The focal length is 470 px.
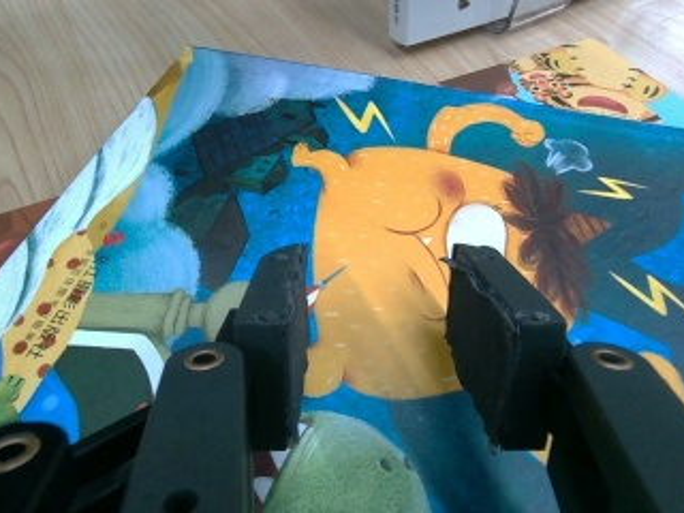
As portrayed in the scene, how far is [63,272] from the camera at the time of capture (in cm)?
12.0

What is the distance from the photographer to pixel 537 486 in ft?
0.299

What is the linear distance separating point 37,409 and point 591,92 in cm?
20.3

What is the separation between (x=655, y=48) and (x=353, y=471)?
259 mm

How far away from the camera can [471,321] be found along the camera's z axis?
0.082 meters

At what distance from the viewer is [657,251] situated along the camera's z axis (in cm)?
12.4

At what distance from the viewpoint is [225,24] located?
246 millimetres

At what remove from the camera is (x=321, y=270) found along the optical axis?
12.0 cm

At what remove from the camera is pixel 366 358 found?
107 millimetres

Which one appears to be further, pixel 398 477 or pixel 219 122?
pixel 219 122

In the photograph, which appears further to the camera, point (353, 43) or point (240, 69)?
point (353, 43)

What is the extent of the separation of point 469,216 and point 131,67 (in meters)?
0.183

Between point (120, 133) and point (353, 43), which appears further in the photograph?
point (353, 43)

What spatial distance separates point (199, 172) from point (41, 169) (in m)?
0.086

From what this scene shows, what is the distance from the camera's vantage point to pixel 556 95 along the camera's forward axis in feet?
0.580

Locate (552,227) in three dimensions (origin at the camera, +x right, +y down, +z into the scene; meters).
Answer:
(0.058, -0.008, 0.129)

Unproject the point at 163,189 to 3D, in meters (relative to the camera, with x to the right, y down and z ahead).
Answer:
(-0.053, -0.020, 0.137)

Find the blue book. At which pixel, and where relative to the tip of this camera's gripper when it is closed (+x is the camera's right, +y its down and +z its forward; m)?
[402, 214], offset (0.009, -0.018, 0.019)
